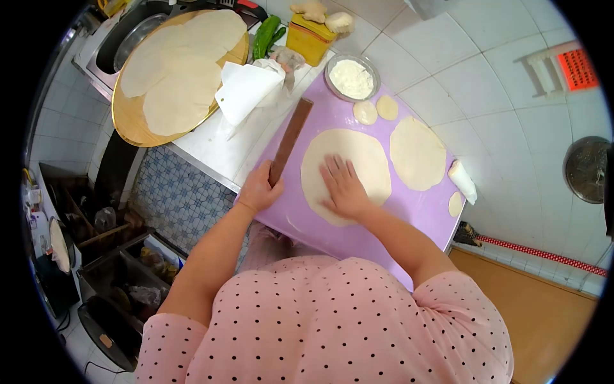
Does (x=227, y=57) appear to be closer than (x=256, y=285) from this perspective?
No

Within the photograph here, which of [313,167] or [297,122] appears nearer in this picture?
[297,122]

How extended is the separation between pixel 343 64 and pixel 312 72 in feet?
0.280

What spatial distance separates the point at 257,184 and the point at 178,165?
3.493 feet

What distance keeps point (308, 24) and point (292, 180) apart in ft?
1.190

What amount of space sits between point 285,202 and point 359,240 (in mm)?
222

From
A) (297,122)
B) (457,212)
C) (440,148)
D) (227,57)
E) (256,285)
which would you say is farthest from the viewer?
(457,212)

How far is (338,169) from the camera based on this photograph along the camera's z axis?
47.2 cm

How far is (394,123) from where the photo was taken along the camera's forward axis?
1.702 ft

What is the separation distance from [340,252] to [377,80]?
1.521 ft

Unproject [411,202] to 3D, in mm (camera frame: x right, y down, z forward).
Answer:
(276, 33, 561)

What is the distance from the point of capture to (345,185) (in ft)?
1.542

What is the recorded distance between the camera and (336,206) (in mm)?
459

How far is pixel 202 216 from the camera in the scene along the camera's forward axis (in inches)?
43.14

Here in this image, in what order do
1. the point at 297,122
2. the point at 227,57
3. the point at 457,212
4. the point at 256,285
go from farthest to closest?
the point at 457,212 → the point at 227,57 → the point at 297,122 → the point at 256,285

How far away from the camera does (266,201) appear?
14.96 inches

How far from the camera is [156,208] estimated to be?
1013 mm

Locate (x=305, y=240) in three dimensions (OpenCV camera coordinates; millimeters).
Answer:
(-38, 119, 482)

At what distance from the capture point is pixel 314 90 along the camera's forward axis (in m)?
0.453

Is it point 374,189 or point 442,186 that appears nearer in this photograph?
point 374,189

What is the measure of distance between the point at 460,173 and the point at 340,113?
48.8cm

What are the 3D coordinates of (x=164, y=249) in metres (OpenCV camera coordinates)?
(-1.011, 0.370, 0.937)

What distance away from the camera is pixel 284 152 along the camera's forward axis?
35.7 centimetres
